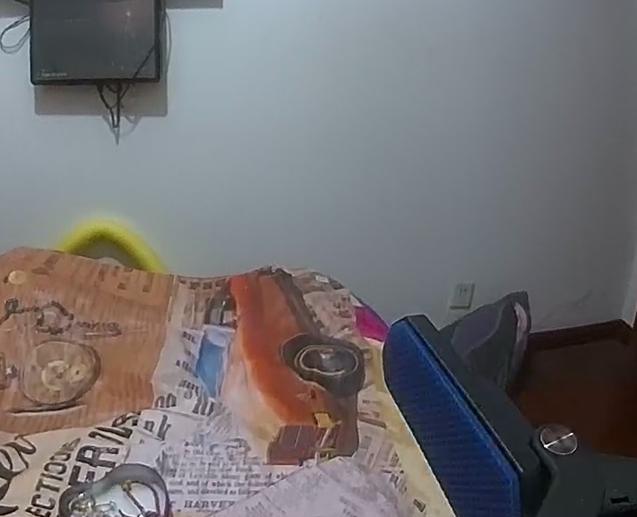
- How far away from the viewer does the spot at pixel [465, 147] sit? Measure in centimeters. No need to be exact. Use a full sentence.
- The distance between the lens and the spot at pixel [465, 147] is 177 cm.
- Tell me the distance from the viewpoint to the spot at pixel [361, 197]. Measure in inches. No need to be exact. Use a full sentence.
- The distance from the camera to the spot at pixel [361, 197] is 69 in.
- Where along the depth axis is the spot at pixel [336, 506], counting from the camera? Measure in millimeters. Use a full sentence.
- From the lens, the spot at pixel [336, 506] is about 500 mm away.
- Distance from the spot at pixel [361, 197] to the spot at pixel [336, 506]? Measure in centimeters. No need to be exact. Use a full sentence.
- The straight-line distance between the spot at pixel [336, 506] and the spot at pixel [361, 197] is 133 cm.
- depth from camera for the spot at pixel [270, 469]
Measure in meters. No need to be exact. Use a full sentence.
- Relative to the camera, the spot at pixel [270, 469] sits at a depth of 0.55 m.
